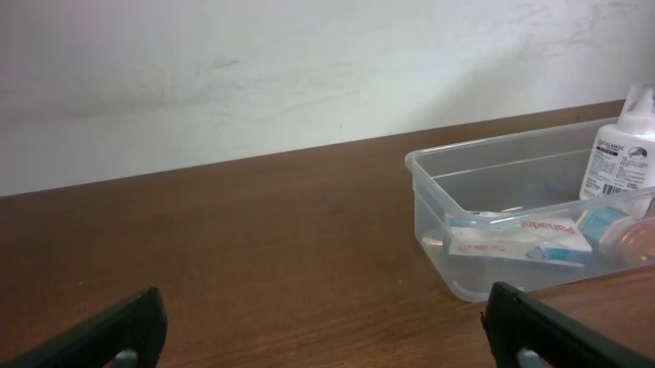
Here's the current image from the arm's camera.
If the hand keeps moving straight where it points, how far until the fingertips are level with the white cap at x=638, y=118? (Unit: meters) Approximately 0.253m.
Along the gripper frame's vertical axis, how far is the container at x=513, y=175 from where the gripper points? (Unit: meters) Down by 0.086m.
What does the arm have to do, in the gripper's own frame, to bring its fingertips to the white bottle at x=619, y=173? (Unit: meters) Right by 0.309m; down by 0.070m; forward by 0.249m.
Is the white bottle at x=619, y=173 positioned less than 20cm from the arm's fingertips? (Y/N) N.
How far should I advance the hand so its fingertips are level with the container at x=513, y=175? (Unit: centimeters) Approximately 27.8cm.
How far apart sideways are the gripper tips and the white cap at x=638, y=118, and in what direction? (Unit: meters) Right by 0.308m.
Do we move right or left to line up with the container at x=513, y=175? Right.
